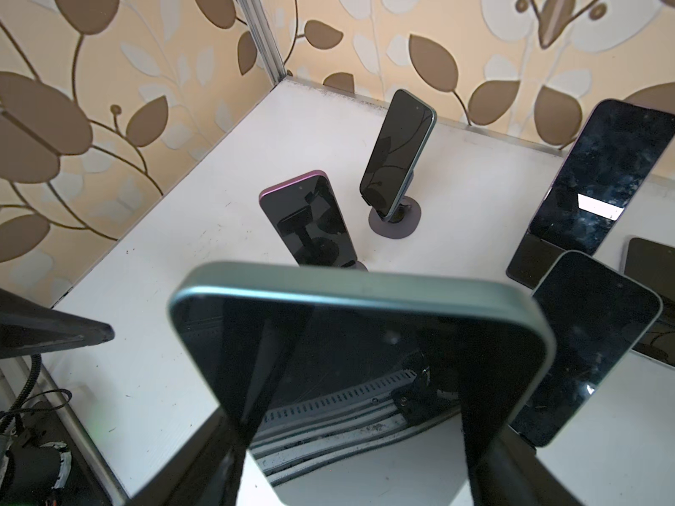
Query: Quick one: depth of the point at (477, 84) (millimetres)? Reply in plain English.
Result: 477 mm from the camera.
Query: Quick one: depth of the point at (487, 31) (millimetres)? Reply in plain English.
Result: 408 mm from the camera.
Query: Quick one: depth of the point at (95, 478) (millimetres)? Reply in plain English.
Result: 389 mm from the camera.
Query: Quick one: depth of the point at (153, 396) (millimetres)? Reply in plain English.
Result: 423 mm from the camera.
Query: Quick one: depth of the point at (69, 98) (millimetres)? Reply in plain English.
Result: 495 mm from the camera.
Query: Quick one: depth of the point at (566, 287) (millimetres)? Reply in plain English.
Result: 221 mm from the camera.
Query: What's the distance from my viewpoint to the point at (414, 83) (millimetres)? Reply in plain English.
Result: Estimated at 548 mm.
